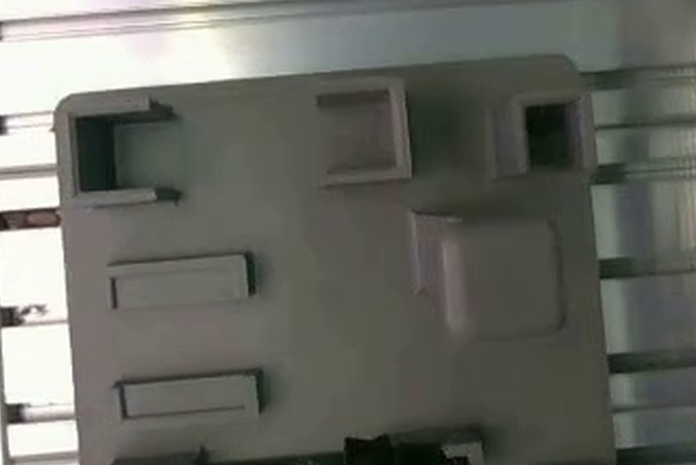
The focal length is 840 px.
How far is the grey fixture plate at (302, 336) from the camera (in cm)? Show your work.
Actual size ≈ 21.6 cm
Opposite edges: (69, 338), (599, 303)
Size in pixels = √((599 − 69)² + (338 − 303)²) = 531 px
Distance = focal length × actual size ÷ size in pixels = 840 × 21.6 ÷ 531 = 34.2 cm
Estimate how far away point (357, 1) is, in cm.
35.6
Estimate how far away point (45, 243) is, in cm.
34.7
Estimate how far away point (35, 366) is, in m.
0.346
